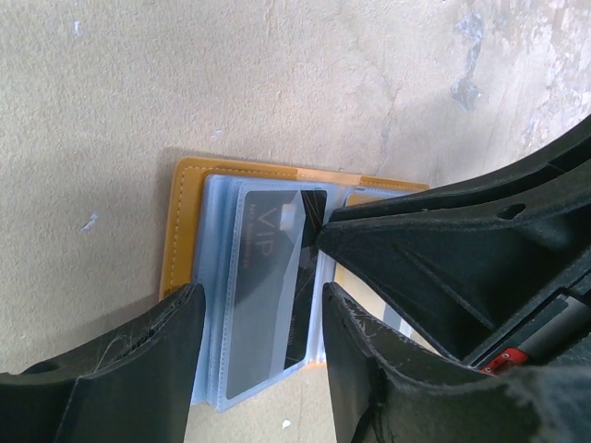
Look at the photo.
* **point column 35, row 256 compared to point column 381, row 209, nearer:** Point column 35, row 256
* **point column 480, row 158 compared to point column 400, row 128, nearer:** Point column 400, row 128
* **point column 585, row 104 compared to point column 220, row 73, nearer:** Point column 220, row 73
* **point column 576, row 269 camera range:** 12.5cm
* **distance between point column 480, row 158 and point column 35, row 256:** 27.7cm
